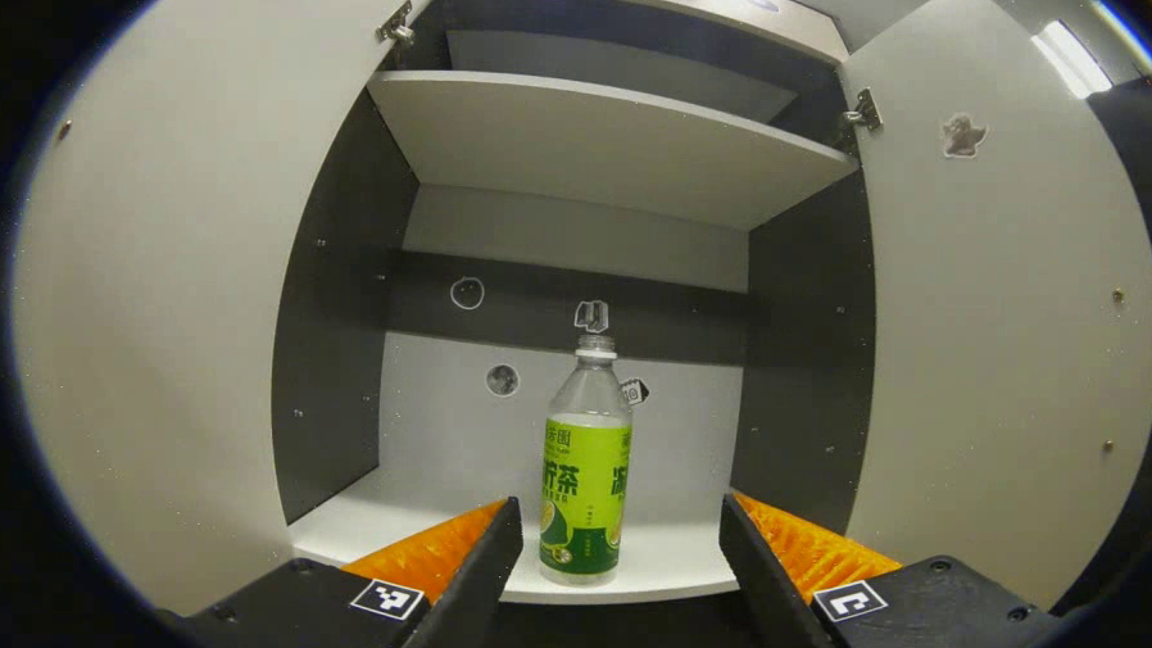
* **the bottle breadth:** 0.055 m
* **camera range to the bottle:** 0.244 m
